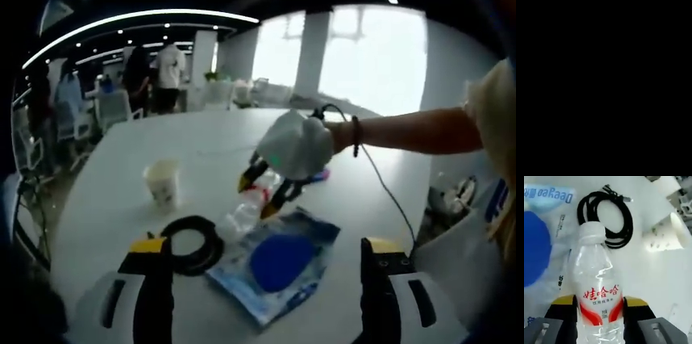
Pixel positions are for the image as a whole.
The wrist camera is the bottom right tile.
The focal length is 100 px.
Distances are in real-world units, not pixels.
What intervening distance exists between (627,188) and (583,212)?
0.166 metres

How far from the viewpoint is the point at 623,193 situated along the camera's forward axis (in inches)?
7.89

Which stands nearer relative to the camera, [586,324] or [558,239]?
[586,324]

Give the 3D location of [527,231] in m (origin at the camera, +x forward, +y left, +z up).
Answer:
(0.093, 0.104, 0.036)

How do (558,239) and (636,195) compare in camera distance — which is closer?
(558,239)

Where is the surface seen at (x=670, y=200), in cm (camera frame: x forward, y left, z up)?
(180.8, -163.5, 144.8)

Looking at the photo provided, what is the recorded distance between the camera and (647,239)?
0.625ft

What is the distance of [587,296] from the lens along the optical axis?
0.083 meters

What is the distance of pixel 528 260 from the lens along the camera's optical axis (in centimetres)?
9.2

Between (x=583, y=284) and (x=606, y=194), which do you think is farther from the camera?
(x=606, y=194)

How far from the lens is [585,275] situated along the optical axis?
0.087 metres

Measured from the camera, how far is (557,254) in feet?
0.361

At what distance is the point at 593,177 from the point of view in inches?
6.58

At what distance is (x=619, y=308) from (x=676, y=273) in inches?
10.96

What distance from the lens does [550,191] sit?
0.326 ft

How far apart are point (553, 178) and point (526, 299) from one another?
0.697ft

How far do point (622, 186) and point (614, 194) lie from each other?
0.078m
